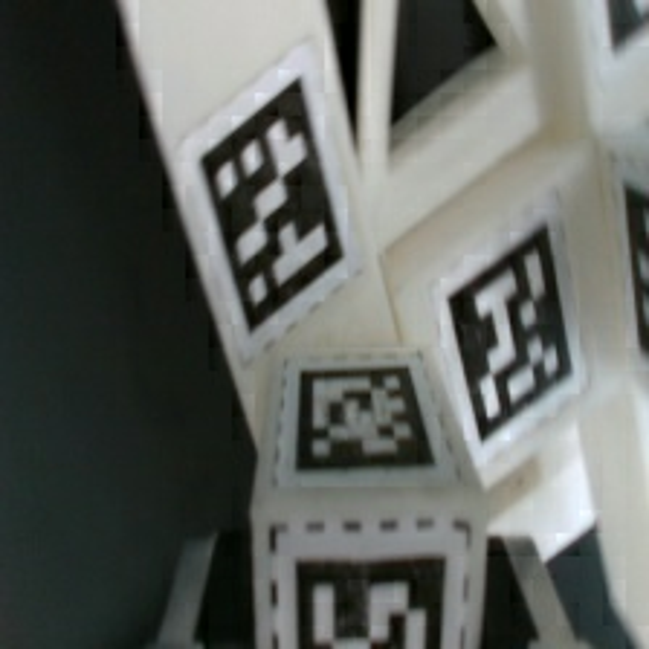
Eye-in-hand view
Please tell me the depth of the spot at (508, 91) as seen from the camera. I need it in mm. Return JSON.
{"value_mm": 92}
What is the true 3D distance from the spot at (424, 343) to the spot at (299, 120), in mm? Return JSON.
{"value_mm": 35}
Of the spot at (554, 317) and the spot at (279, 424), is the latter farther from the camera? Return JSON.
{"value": false}
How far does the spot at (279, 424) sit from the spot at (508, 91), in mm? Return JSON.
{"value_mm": 60}
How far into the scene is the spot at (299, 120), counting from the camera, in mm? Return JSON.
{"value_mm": 83}
